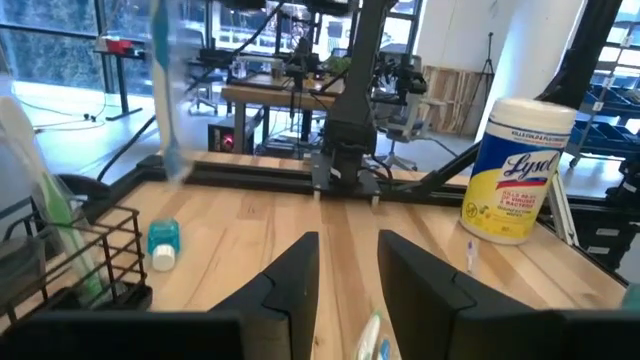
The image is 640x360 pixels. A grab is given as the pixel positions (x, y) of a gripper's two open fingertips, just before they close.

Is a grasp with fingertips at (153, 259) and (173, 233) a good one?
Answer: No

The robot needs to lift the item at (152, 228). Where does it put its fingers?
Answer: [[138, 248], [188, 243]]

